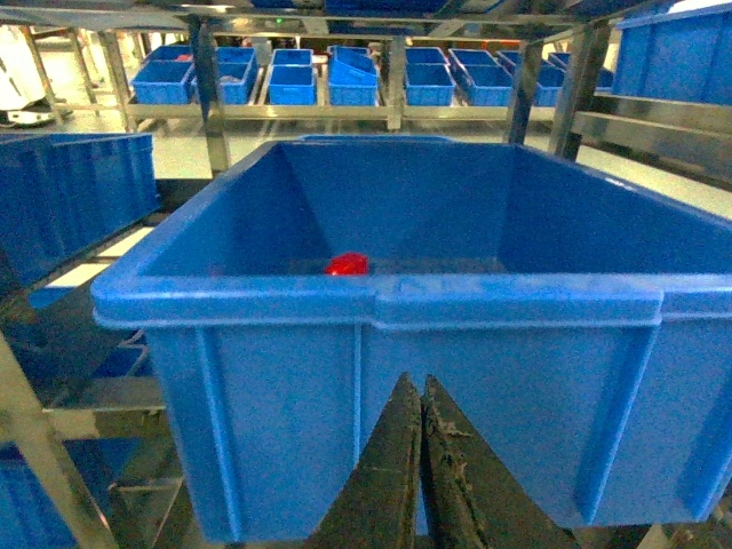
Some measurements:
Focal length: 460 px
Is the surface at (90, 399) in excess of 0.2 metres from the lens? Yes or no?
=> Yes.
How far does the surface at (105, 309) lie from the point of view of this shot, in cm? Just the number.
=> 18.5
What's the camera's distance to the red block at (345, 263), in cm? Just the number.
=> 60.4
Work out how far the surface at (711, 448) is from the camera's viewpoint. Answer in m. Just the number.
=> 0.252
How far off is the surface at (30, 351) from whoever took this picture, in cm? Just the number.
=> 38.0
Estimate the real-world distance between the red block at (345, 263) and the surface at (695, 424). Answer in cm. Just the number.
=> 42.9
